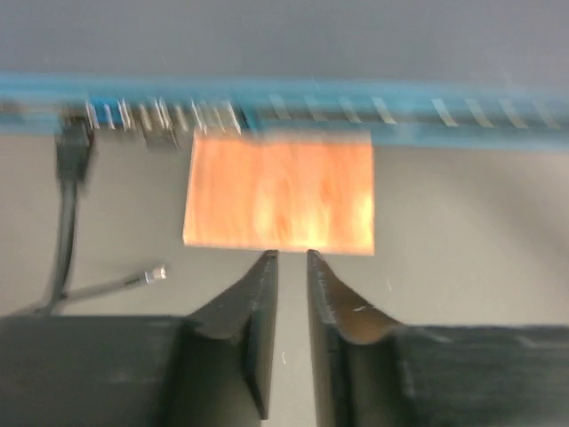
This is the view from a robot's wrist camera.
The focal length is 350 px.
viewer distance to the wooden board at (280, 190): 0.418 meters
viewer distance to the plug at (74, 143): 0.146 meters
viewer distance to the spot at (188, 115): 0.142 meters
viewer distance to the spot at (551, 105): 0.138 meters
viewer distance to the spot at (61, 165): 0.145 meters
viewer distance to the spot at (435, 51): 0.127 meters
